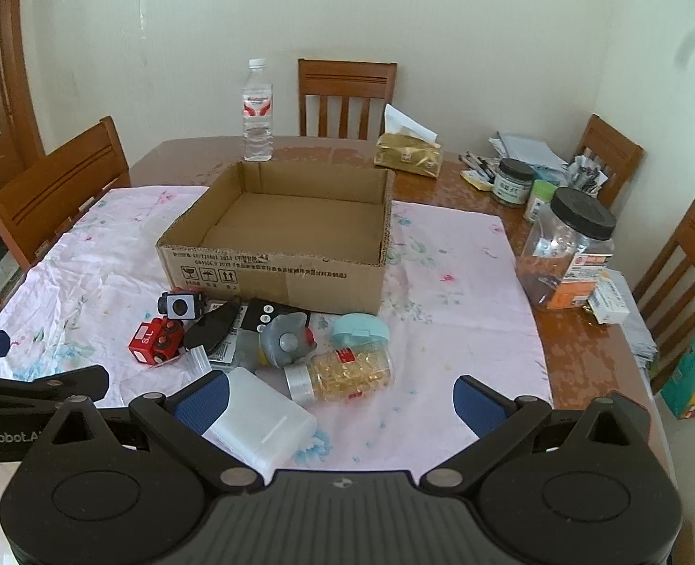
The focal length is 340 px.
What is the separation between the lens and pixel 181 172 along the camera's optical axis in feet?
2.157

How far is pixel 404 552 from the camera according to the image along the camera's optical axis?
3.7cm

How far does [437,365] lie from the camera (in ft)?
1.133

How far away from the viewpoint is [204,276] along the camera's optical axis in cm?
36.5

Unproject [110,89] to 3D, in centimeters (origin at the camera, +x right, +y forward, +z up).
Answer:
(-117.0, 123.7, 97.8)

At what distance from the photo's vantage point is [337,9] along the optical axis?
1055 millimetres

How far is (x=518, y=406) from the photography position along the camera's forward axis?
8.8 centimetres

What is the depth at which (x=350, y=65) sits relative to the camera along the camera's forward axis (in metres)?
1.178

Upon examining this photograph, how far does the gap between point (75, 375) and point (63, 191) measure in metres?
0.692

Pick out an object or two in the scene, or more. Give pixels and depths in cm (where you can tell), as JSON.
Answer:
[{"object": "black-lidded clear jar", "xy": [566, 255]}, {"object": "gold tissue pack", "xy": [407, 157], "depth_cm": 65.9}]

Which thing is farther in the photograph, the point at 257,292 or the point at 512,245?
the point at 512,245

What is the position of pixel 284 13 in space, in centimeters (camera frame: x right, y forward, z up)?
(-24.2, 107.0, 107.4)

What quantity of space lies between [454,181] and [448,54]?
874 millimetres

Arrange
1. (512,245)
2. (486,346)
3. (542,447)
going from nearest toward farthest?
(542,447) → (486,346) → (512,245)

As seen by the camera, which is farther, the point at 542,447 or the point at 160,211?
the point at 160,211

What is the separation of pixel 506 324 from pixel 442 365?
110 millimetres

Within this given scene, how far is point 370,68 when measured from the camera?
1.181m

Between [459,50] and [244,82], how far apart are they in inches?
35.48
